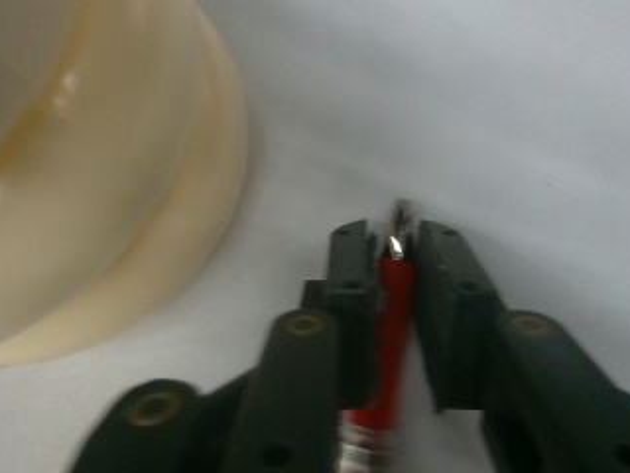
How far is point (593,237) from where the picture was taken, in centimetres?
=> ~10.6 cm
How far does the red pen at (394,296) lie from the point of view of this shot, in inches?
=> ~3.5 in
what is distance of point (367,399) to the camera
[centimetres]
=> ~7.8 cm
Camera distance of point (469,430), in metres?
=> ~0.101 m
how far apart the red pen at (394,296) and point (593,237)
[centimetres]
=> ~6.0 cm
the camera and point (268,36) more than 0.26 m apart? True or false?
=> false
